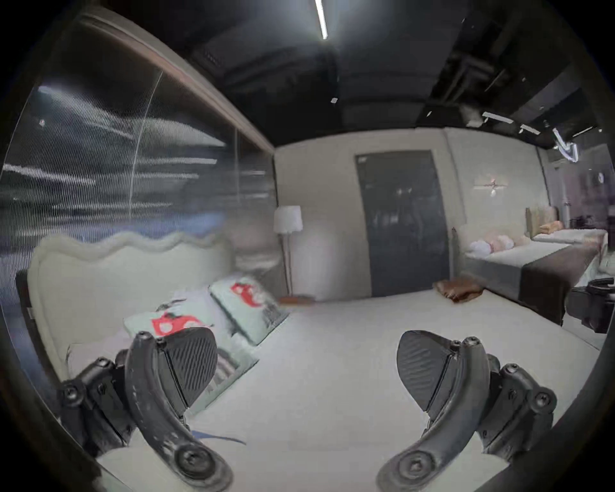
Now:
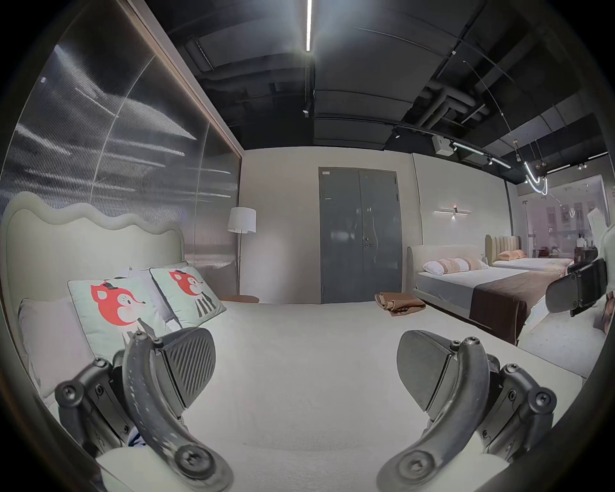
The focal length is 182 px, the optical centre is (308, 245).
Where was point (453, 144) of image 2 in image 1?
[482, 114]
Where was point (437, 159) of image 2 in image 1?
[469, 131]
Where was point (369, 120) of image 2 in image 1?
[397, 100]
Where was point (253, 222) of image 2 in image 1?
[299, 220]
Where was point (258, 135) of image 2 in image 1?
[287, 130]
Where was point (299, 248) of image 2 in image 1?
[346, 239]
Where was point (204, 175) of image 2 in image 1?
[240, 178]
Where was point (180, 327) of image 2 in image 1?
[246, 340]
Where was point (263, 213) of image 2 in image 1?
[306, 208]
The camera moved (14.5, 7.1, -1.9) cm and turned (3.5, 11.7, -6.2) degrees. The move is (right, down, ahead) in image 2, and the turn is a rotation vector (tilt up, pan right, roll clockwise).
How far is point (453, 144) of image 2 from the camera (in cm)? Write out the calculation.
In image 1: (482, 114)
Lens distortion: too large to triangulate
Depth by eye ≈ 210.2 cm
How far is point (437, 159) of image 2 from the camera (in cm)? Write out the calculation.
In image 1: (469, 131)
Lens distortion: too large to triangulate
Depth by eye ≈ 295.7 cm
